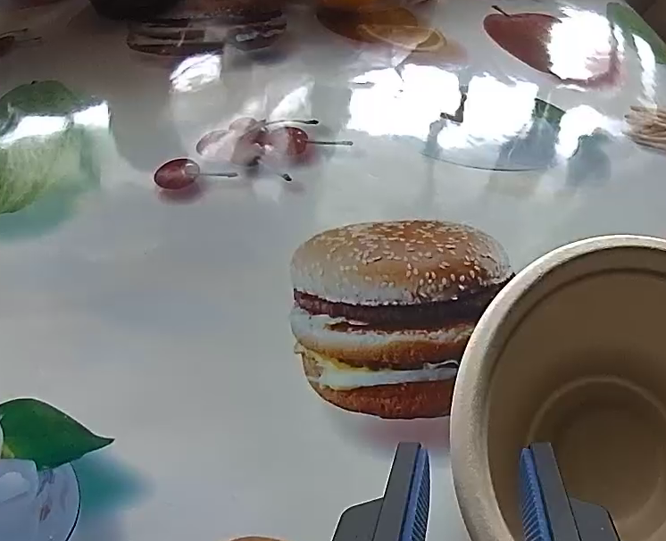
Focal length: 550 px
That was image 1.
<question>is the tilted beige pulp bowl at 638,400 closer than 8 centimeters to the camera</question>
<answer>no</answer>
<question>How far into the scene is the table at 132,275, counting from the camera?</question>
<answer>~19.4 centimeters</answer>
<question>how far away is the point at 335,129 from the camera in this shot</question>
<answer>~25.2 centimeters</answer>
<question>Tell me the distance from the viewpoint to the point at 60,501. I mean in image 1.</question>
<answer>~14.5 centimeters</answer>
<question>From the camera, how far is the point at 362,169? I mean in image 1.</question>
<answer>~23.9 centimeters</answer>
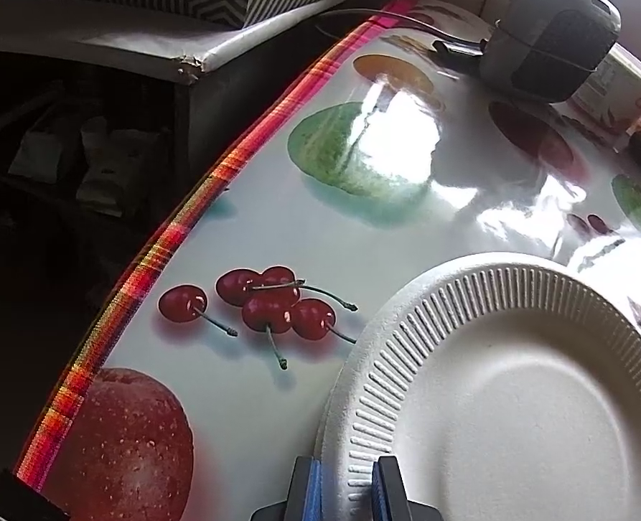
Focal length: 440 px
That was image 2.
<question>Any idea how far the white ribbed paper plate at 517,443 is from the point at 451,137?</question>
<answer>~21.1 centimeters</answer>
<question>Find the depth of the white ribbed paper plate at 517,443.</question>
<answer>~14.0 centimeters</answer>
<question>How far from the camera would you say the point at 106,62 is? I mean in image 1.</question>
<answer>~26.5 centimeters</answer>
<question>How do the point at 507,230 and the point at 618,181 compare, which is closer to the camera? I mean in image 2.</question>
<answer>the point at 507,230</answer>
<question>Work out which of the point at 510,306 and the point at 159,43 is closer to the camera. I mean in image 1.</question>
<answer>the point at 510,306</answer>
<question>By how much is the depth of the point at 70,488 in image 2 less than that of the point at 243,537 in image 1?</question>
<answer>2.9 centimeters</answer>
